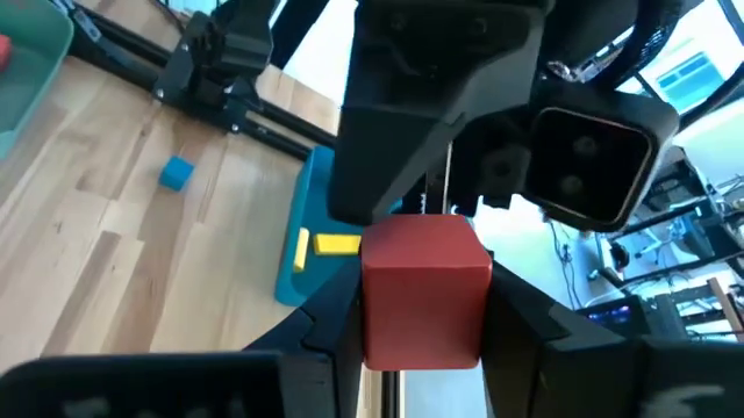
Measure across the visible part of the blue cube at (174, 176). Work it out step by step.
True size ~ 4.0 cm
Endpoints: (168, 187), (183, 161)
Size in pixels = sqrt((183 - 168)**2 + (187 - 161)**2) = 30 px
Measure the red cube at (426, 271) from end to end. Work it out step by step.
True size ~ 3.9 cm
Endpoints: (425, 215), (428, 369)
Size in pixels = sqrt((428 - 425)**2 + (369 - 215)**2) = 154 px
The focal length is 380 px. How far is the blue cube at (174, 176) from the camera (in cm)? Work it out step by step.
Depth = focal length * true size / size in pixels = 380 * 4.0 / 30 = 50.7 cm
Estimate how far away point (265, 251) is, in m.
0.55
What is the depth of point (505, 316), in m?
0.08
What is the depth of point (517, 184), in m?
0.17
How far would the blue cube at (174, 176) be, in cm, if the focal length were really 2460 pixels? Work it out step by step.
Depth = focal length * true size / size in pixels = 2460 * 4.0 / 30 = 328.0 cm
